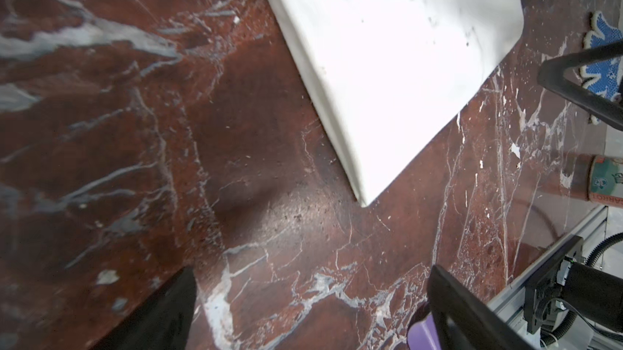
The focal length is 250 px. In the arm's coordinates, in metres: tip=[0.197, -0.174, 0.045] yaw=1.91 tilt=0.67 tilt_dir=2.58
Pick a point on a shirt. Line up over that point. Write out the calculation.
Shirt: at (399, 34)
Going straight down, the gripper lands at: (268, 241)
Gap right in the picture ≈ 0.081 m
Gap up in the picture ≈ 0.106 m
Picture right, in the arm's axes = (cos(yaw), sin(yaw)) = (cos(1.91), sin(1.91)) = (-0.333, 0.943)
Picture up, in the arm's axes = (-sin(yaw), cos(yaw)) = (-0.943, -0.333)
Move = gap right × picture right + gap up × picture up = 0.081 × (-0.333, 0.943) + 0.106 × (-0.943, -0.333) = (-0.127, 0.041) m
New position = tip + move = (0.197, -0.174) + (-0.127, 0.041) = (0.070, -0.133) m
Length of the move = √((-0.127)² + 0.041²) = 0.133 m
Lined up already (within 0.02 m)? 0.133 ≥ 0.02, so no
